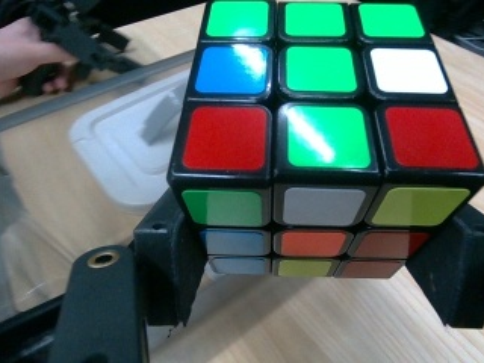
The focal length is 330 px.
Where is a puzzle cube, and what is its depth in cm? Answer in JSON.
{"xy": [321, 129], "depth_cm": 6.5}
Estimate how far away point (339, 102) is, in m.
0.069
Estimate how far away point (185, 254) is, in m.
0.076
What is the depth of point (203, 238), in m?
0.081
